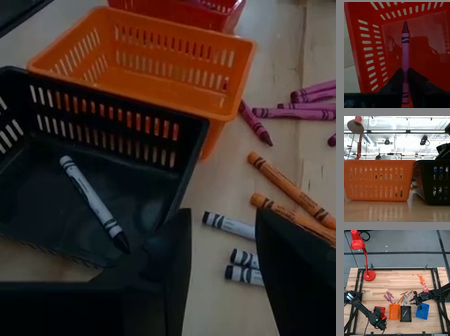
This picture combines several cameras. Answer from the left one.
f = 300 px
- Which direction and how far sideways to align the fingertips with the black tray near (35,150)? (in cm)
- Looks like 13.5 centimeters left.
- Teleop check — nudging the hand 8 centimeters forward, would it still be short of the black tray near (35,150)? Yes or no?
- Yes.
